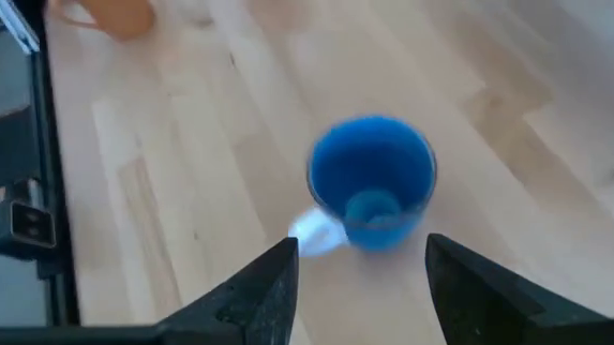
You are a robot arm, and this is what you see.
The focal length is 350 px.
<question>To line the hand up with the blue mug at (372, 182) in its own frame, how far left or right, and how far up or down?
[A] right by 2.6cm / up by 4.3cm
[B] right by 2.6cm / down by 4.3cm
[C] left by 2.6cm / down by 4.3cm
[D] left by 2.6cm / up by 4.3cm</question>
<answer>[B] right by 2.6cm / down by 4.3cm</answer>
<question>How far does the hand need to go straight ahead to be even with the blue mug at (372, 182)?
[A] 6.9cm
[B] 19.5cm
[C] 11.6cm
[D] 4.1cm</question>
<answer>[B] 19.5cm</answer>
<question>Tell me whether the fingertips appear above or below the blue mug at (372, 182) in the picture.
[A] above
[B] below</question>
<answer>[B] below</answer>
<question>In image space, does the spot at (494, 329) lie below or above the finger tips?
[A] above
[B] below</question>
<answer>[B] below</answer>
